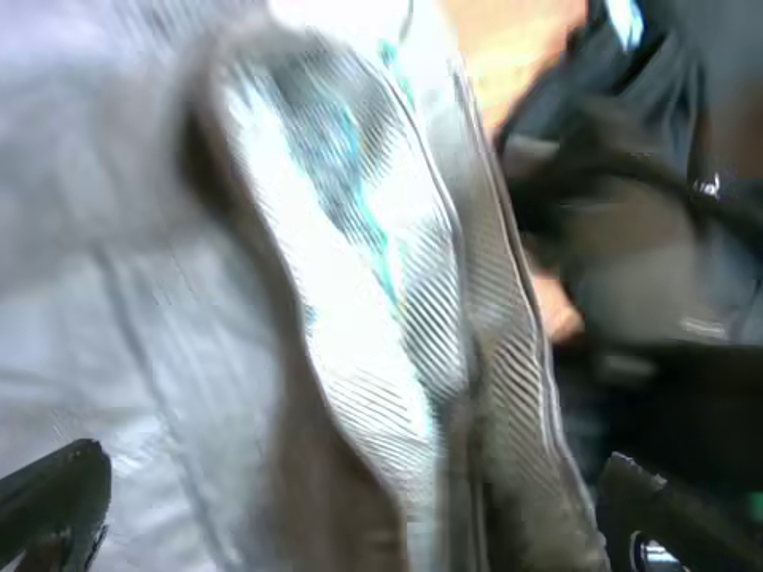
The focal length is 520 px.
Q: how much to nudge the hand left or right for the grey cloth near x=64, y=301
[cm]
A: left 10.4 cm
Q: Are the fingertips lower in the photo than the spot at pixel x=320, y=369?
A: yes
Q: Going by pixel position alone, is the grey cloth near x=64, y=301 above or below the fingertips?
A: above
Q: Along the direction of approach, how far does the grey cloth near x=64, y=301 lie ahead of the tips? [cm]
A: 9.2 cm
